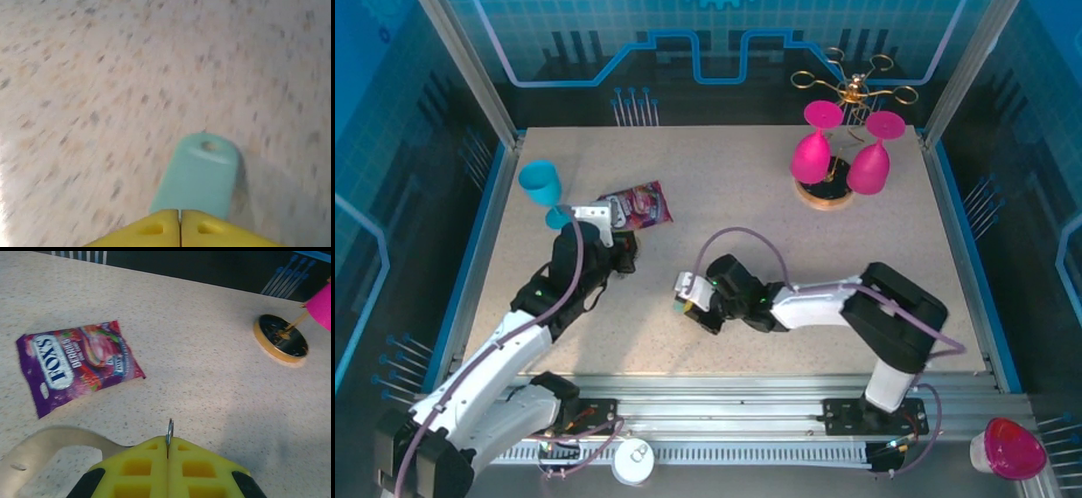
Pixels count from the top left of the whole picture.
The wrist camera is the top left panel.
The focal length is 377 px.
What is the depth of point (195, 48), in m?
0.153
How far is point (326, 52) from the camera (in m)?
0.154
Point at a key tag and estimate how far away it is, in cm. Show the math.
Location: (196, 178)
Edges: (167, 168), (235, 188)
Size in pixels = sqrt((235 - 167)^2 + (188 - 168)^2) = 71 px
Physical size ≈ 2.3 cm
Depth = focal length * physical size / size in pixels = 377 * 2.3 / 71 = 12.2 cm
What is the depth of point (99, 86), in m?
0.145
